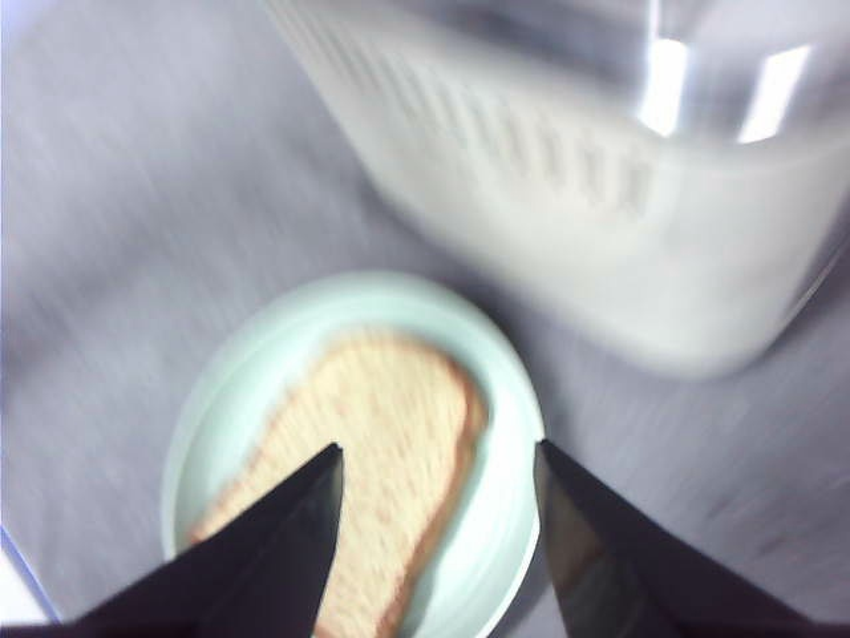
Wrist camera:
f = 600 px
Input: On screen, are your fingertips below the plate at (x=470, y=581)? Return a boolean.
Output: False.
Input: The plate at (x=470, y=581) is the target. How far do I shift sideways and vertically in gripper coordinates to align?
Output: Go 0.6 in to the right and 5.7 in down.
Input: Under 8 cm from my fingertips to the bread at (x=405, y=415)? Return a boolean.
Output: False
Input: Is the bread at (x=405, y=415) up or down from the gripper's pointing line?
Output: It's down in the gripper's frame.
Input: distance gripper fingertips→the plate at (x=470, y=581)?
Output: Something like 7.2 in.
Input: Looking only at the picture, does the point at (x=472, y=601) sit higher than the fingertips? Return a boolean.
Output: False.
